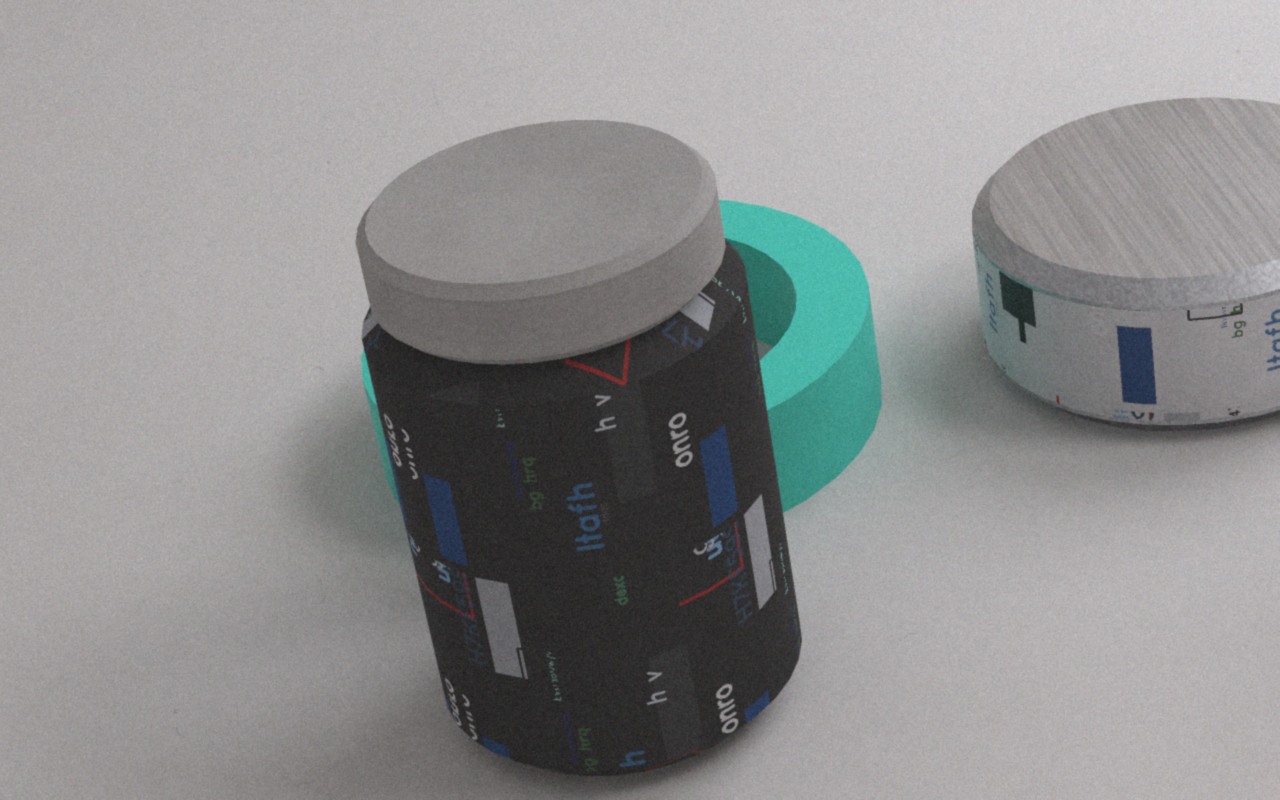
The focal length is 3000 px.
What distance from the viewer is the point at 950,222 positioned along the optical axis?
68.1cm

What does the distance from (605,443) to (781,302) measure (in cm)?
15.5

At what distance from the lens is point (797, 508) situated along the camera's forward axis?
591mm

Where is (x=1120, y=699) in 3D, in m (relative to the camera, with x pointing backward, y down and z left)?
(-0.524, 0.052, -0.084)

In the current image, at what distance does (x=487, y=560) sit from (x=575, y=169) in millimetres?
67

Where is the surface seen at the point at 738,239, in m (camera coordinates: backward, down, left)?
(-0.639, -0.034, -0.021)

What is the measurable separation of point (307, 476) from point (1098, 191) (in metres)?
0.174

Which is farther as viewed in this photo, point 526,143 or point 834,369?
point 834,369

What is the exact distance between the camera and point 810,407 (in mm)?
586

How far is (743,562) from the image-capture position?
51.2 cm

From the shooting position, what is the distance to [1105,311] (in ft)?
1.902

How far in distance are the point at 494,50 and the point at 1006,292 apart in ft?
0.799

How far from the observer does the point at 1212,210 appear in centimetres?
59.5

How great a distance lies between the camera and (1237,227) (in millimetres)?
588

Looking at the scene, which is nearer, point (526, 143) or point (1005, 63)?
point (526, 143)

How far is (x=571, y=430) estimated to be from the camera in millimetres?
483

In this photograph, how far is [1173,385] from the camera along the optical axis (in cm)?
58.3

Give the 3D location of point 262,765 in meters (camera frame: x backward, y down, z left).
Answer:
(-0.546, 0.067, 0.069)

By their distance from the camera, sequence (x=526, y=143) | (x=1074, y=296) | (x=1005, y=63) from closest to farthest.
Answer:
(x=526, y=143) → (x=1074, y=296) → (x=1005, y=63)

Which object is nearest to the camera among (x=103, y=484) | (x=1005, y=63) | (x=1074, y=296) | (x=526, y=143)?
(x=526, y=143)

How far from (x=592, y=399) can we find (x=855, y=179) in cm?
23.9

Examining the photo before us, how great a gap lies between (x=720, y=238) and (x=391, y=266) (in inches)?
2.17
